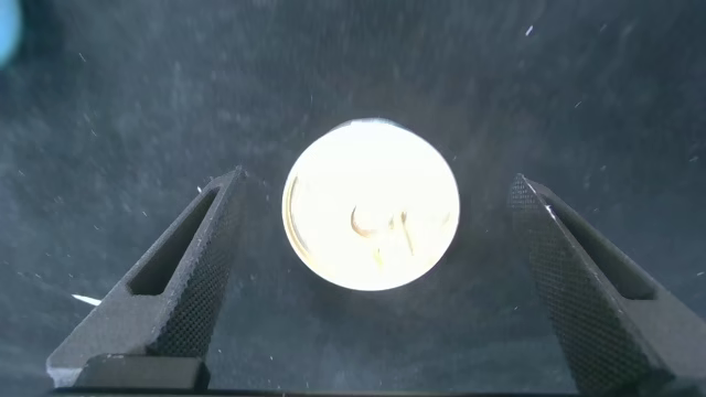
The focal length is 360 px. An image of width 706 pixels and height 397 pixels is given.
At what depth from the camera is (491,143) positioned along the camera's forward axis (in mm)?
157

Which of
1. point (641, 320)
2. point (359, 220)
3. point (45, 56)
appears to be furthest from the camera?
point (45, 56)

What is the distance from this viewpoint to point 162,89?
0.156 meters

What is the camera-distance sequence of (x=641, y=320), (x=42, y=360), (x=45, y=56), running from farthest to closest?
(x=42, y=360), (x=45, y=56), (x=641, y=320)

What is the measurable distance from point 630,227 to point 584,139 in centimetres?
5.1

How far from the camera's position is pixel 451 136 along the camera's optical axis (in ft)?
0.513

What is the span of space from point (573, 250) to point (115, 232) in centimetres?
19.8

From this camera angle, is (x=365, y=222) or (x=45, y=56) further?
(x=45, y=56)

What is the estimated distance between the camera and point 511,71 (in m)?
0.147

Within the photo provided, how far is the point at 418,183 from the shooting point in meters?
0.126

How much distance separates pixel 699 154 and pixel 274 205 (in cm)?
19.0

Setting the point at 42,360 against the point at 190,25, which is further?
the point at 42,360

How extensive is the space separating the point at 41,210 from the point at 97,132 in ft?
0.180

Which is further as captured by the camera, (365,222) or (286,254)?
(286,254)

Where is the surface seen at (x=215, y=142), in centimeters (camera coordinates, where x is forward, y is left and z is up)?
(16.3, 6.2, 2.7)

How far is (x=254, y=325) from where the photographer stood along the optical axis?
0.639ft

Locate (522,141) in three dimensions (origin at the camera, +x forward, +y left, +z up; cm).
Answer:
(15.6, -7.5, 2.6)

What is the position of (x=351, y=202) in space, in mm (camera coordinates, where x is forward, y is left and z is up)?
(130, 0, 0)

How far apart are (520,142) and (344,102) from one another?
0.258 ft

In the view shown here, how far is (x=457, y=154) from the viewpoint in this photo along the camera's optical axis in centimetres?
15.9

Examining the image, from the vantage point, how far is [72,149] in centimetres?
16.8

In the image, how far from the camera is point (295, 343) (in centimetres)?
19.7

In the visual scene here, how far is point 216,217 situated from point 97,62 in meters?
0.114
